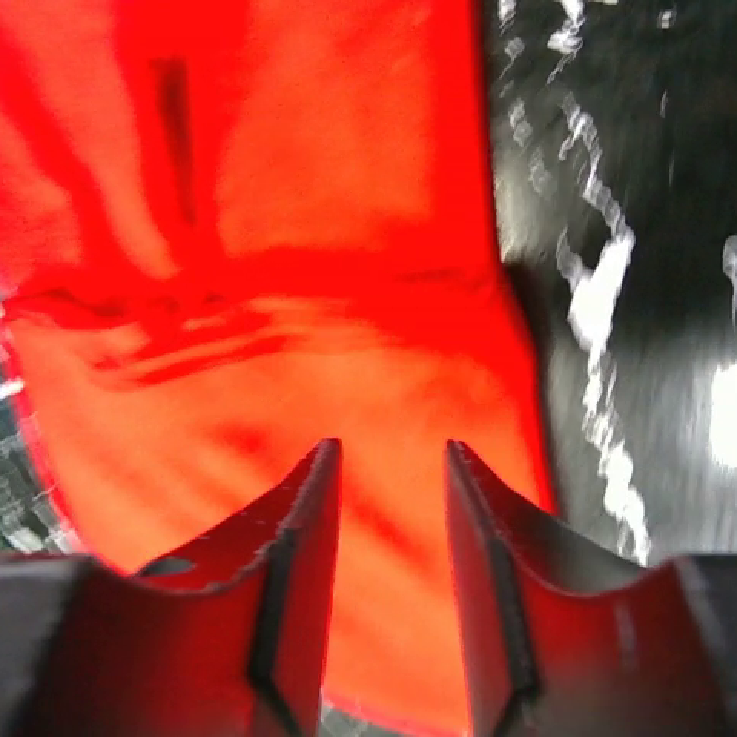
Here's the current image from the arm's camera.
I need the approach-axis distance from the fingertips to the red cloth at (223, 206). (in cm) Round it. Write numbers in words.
Eight centimetres.

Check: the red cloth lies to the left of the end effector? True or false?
True.

